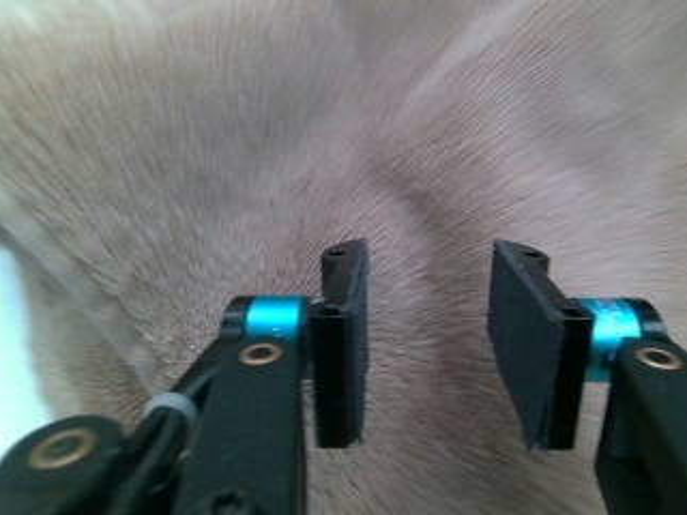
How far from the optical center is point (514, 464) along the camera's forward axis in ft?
0.370

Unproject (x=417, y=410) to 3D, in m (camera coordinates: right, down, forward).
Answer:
(0.021, 0.044, 0.132)

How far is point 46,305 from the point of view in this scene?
153 millimetres

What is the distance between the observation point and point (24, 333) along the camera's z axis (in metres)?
0.149

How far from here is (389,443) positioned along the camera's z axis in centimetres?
12.7

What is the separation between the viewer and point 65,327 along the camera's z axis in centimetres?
14.7

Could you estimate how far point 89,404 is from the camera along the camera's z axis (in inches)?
5.12

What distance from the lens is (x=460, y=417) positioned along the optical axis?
0.126 metres

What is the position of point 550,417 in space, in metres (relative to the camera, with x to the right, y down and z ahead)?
(0.034, 0.026, 0.074)

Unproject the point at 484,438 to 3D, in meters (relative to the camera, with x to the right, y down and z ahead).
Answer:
(0.037, 0.048, 0.120)

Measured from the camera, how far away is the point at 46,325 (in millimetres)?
150

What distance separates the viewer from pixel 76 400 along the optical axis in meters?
0.137
